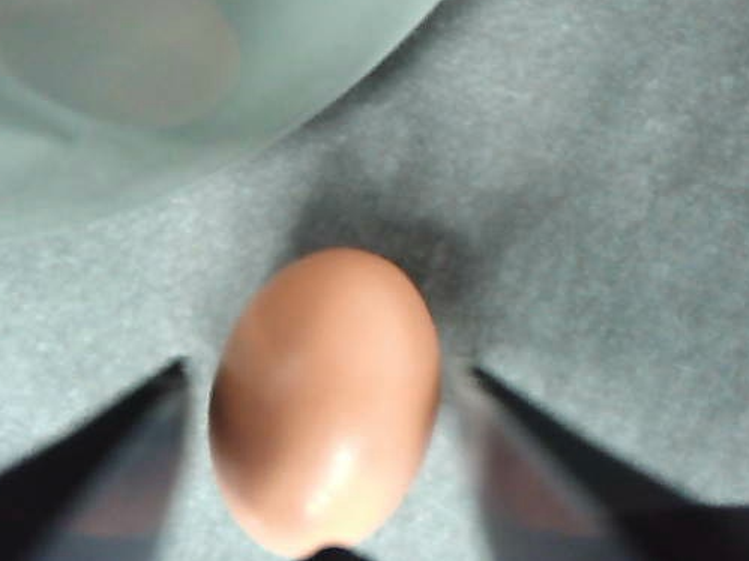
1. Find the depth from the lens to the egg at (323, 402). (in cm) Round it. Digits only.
11
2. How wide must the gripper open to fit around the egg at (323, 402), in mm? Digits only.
40
